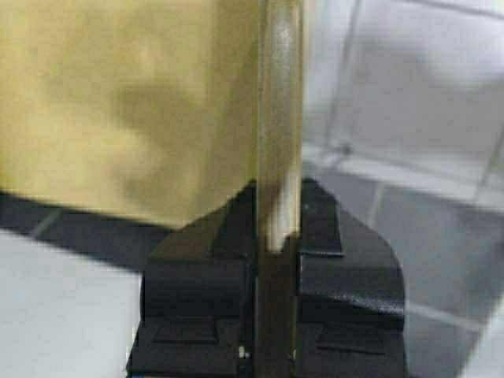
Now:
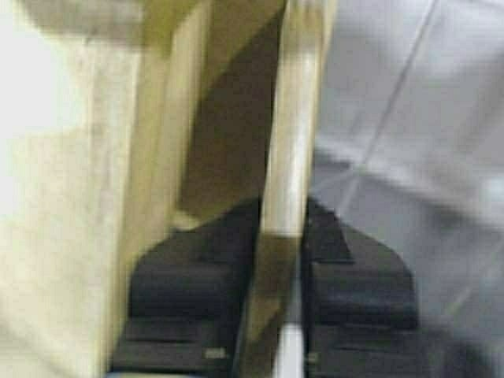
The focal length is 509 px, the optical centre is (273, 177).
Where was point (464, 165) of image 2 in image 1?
[326, 122]
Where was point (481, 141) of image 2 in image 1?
[334, 97]
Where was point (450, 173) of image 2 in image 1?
[316, 132]
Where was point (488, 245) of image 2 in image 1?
[367, 194]
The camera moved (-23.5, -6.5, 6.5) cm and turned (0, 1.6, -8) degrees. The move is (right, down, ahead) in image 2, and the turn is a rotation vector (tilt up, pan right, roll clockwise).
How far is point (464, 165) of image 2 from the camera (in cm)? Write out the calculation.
Same point in image 1: (326, 122)
Lens distortion: small
With the camera's turn undone = (326, 122) rotated by (0, -1.6, 8) degrees = (319, 129)
Shift in x = 319 - 464 = -145 px
Pixels from centre = 319 - 273 = 46 px
Depth = (focal length * move right - pixels from centre * move ahead) / shift = (509 * (-23.5) - 46 * 6.5) / (-145) = (-11961.5 - 299) / (-145) = -12260.5 / (-145) = 84.6 cm
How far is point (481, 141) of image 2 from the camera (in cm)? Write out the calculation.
Same point in image 1: (334, 97)
Lens distortion: small
With the camera's turn undone = (334, 97) rotated by (0, -1.6, 8) degrees = (330, 106)
Shift in x = 330 - 481 = -151 px
Pixels from centre = 330 - 273 = 57 px
Depth = (focal length * move right - pixels from centre * move ahead) / shift = (509 * (-23.5) - 57 * 6.5) / (-151) = (-11961.5 - 370.5) / (-151) = -12332 / (-151) = 81.7 cm
